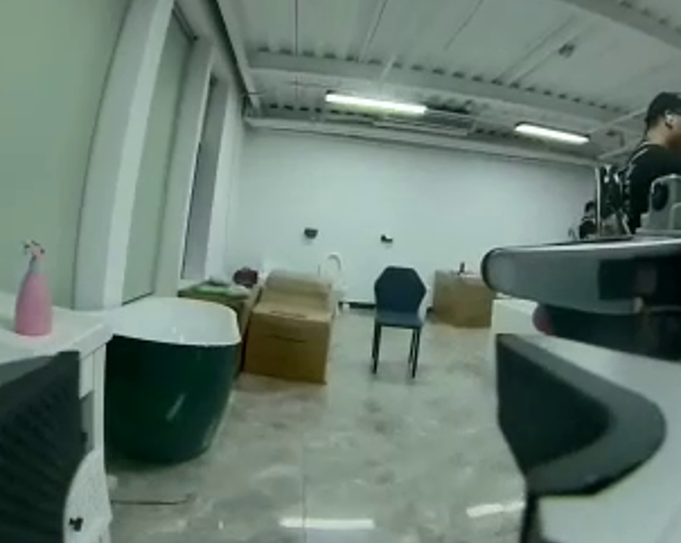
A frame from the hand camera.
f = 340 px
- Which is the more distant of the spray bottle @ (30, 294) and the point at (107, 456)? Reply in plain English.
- I think the point at (107, 456).
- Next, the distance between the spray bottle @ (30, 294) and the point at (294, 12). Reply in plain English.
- Around 2.82 meters, point to point.
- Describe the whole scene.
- This is a bright indoor room with white walls, a shiny tiled floor and strip lights on the ceiling. A dark green bathtub, cardboard boxes and a dark chair stand around the room, and a pink spray bottle sits on a white surface at the left. A person in a black cap is partly visible at the right, and dark gripper parts show at the edges.
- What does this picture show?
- It shows a wide view of a white-walled room with a bathtub, a chair, some cardboard boxes and a person at the right edge.
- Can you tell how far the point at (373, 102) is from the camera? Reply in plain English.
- 3.39 meters from the camera.
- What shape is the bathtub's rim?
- Rounded, like an oval
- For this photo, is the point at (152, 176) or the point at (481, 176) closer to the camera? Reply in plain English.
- That would be the point at (152, 176).
